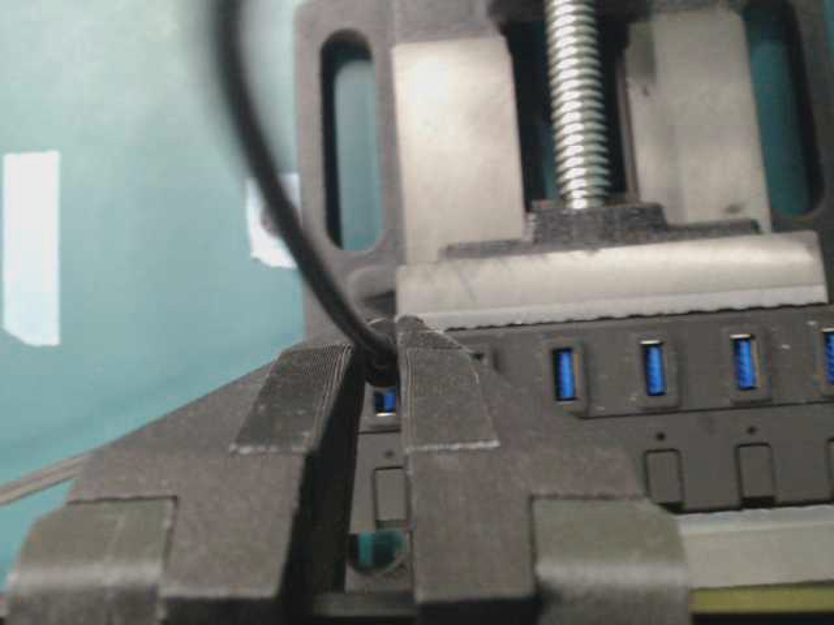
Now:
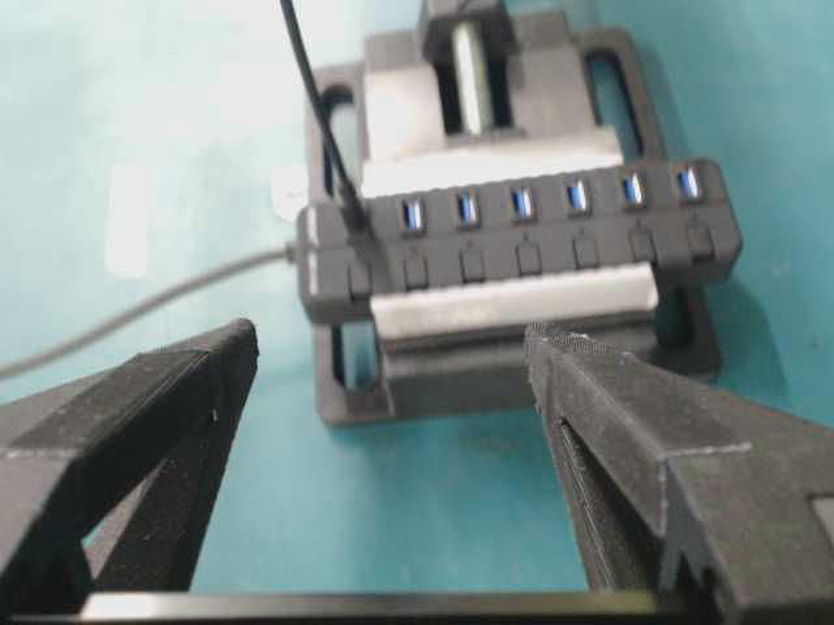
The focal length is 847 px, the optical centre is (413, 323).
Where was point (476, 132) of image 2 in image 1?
[578, 204]
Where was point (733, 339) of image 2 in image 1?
out of view
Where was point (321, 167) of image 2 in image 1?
[320, 185]
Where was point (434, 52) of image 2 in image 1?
[509, 7]
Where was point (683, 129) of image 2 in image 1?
out of view
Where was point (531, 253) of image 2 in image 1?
[666, 464]
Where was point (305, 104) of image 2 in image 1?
[295, 65]
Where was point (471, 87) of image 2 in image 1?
[571, 104]
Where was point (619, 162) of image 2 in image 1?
[819, 295]
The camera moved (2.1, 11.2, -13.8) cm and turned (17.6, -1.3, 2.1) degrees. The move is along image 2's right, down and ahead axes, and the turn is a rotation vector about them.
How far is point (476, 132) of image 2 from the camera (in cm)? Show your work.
Same point in image 1: (578, 204)
Lens distortion: small
Without the rotation = (578, 204) rotated by (-17.6, 1.3, -2.1) degrees = (599, 460)
Parallax in y = 460 - 132 = 328 px
Pixels from centre = 460 - 323 = 137 px
Depth = (focal length * move down - pixels from centre * move ahead) / parallax = (847 * 11.2 - 137 * (-13.8)) / 328 = (9486.4 - (-1890.6)) / 328 = 11377 / 328 = 34.7 cm
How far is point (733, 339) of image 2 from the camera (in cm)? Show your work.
Same point in image 1: out of view, so can't triangulate
Estimated depth ≈ 35.0 cm
